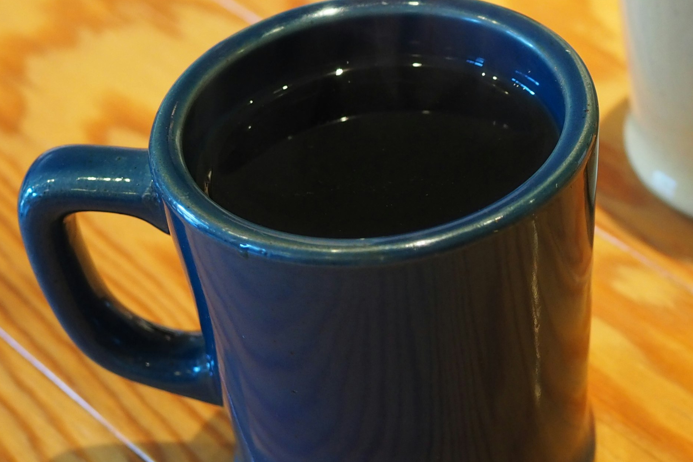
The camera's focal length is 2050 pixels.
The real-world distance between the blue mug at <362, 327> and the blue mug rim at <384, 244> is approximately 20 mm.
The camera sees the blue mug rim at <384, 244> at a depth of 366 mm.
